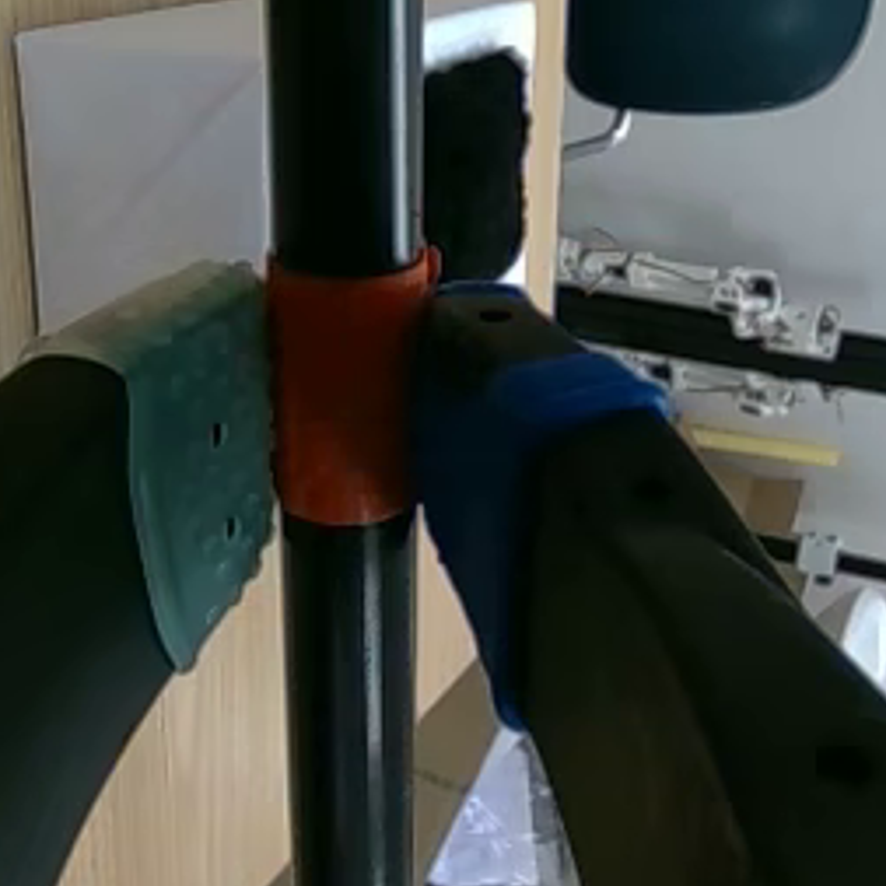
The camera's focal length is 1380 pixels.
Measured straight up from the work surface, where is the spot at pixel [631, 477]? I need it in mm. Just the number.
237

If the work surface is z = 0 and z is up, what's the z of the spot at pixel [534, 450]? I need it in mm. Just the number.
230

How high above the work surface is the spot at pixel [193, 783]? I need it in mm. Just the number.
0

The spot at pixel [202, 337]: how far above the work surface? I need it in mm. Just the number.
201

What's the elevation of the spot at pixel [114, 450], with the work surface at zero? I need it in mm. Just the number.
205

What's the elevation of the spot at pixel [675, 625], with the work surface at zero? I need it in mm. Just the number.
246

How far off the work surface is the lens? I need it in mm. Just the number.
265

